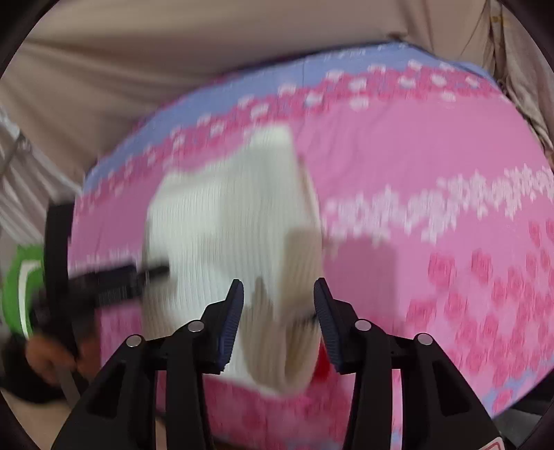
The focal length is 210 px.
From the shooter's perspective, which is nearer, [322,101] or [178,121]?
[322,101]

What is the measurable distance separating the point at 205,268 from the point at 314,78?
0.415m

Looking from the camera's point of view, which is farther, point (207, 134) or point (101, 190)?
point (101, 190)

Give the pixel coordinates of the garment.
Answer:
[228,221]

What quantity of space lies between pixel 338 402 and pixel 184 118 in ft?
2.127

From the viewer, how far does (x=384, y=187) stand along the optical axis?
22.3 cm

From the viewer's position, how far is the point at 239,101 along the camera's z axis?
404 millimetres

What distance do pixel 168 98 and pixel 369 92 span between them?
65.2 cm

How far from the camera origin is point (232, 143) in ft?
1.129

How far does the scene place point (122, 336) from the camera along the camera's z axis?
0.259 meters

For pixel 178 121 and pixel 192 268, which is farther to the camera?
pixel 178 121

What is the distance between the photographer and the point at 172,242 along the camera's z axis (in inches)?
8.38

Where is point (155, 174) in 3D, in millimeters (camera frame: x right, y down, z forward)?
(-267, -119, 397)

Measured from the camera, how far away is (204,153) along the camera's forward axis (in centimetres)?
36.2

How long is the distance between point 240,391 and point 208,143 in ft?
1.341

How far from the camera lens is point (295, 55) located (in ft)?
1.363

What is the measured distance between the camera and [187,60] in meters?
0.401

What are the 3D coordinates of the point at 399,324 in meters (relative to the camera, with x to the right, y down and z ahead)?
(0.117, 0.091, 0.160)
